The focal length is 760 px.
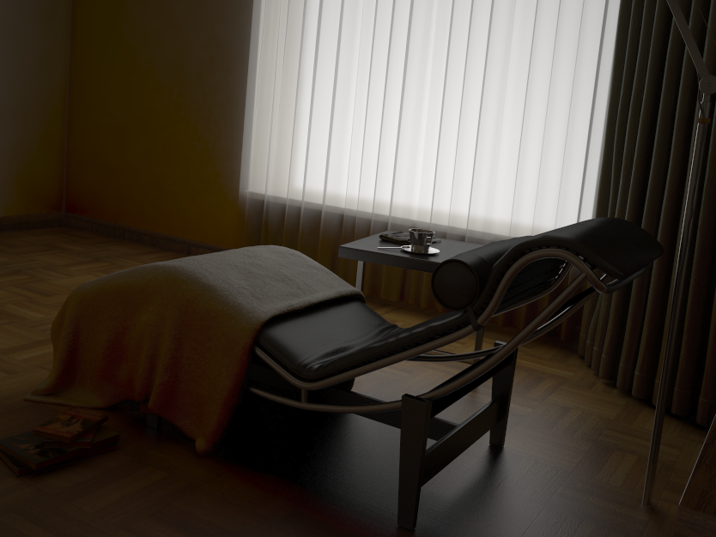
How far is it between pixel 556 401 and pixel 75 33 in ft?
13.7

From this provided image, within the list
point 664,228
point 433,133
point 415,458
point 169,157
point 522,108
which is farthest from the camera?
point 169,157

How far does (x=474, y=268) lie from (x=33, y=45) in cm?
433

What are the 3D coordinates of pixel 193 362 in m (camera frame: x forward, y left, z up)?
(2.29, 0.49, -0.28)

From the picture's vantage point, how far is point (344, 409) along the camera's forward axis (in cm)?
205

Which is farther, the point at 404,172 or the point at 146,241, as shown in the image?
the point at 146,241

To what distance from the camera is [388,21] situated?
12.7 ft

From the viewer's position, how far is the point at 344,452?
236 cm

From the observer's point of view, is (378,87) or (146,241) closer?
(378,87)

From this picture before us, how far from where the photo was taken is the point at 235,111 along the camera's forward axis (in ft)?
15.0

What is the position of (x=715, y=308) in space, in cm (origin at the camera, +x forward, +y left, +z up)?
(265, -126, -14)

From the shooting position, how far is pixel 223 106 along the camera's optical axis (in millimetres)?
4621

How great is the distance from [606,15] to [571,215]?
918 mm

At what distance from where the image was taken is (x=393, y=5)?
3791mm

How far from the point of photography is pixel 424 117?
3848 millimetres

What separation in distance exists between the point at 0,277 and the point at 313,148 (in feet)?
5.77

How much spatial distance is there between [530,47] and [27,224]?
3.66m

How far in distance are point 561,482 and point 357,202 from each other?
7.15 feet

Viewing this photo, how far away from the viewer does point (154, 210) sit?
5.05 m

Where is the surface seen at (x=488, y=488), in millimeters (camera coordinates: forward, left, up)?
(2204, -375, -627)

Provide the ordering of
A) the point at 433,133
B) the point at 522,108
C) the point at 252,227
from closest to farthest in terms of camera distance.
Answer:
the point at 522,108, the point at 433,133, the point at 252,227

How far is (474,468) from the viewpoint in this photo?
232 centimetres

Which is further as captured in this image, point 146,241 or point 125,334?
point 146,241
